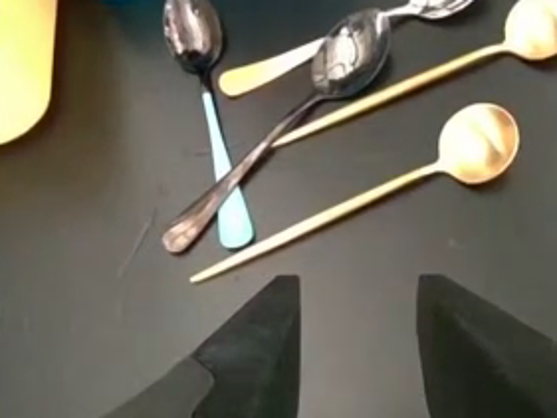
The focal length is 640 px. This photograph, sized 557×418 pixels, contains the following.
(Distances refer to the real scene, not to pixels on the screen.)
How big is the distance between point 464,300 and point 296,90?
0.279m

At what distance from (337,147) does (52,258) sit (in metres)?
0.166

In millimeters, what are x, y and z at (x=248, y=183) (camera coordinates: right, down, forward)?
(-16, -14, 343)

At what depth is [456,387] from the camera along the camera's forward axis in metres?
0.086

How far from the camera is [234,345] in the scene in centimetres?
7.7

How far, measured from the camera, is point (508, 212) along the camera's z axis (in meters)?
0.303

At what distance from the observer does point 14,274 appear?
0.354 metres

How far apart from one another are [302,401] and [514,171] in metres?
0.149

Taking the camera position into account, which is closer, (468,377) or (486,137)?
(468,377)

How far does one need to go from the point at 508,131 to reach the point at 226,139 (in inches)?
5.88

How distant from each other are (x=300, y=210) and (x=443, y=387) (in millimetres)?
239

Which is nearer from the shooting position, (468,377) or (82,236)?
(468,377)

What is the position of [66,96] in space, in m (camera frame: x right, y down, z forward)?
(-0.131, -0.070, 0.400)

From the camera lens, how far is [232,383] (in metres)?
0.068

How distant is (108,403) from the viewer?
31.2 centimetres

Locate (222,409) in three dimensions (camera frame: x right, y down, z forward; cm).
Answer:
(-0.5, 1.9, 6.2)

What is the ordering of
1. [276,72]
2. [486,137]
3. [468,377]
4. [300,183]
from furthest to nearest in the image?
[276,72], [300,183], [486,137], [468,377]

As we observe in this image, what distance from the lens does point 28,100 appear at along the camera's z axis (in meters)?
0.375

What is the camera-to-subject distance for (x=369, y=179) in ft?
1.073

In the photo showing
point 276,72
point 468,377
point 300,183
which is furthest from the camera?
point 276,72

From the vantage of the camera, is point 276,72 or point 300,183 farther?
point 276,72

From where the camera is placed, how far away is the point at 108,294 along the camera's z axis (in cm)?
33.6
